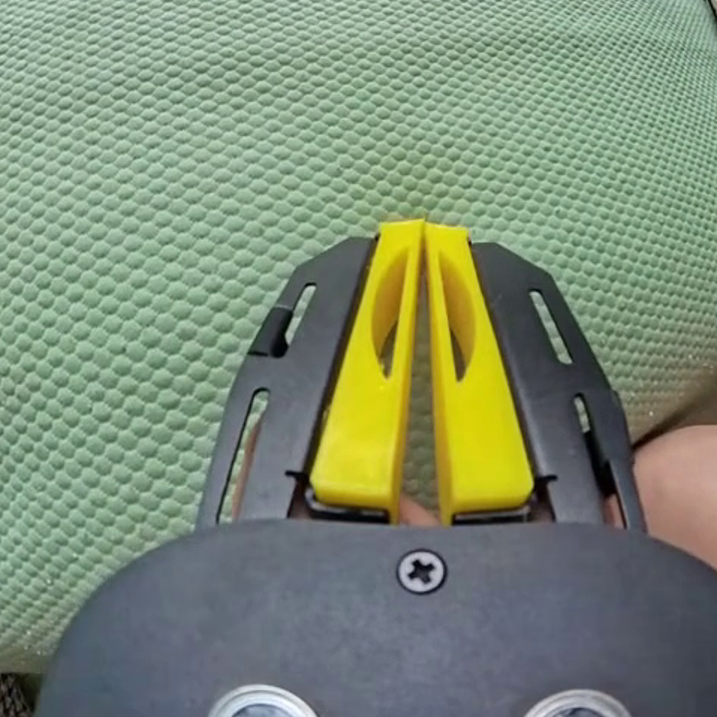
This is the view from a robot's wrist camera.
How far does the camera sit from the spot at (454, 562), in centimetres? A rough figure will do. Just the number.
6
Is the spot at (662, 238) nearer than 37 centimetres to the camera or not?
Yes.
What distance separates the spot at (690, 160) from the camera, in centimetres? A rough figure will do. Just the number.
17
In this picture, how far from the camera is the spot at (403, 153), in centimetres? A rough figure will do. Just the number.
15
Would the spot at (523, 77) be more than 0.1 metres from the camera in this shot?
Yes.
